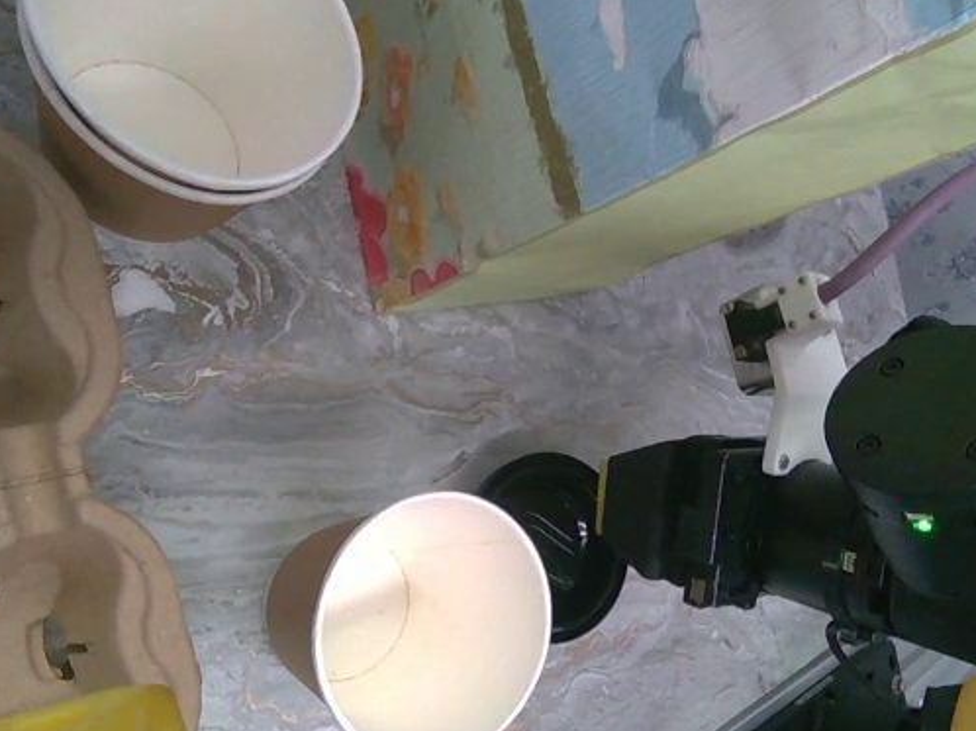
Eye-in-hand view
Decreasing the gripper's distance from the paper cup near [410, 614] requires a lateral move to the left.
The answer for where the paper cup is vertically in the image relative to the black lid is down.
